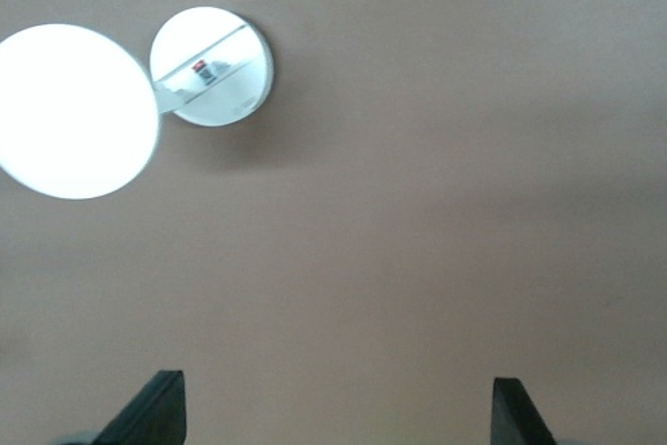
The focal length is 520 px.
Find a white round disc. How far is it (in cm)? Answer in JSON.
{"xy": [64, 101], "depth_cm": 35.2}
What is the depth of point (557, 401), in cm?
67.0
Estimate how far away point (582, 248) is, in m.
0.616
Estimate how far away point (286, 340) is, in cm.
64.5
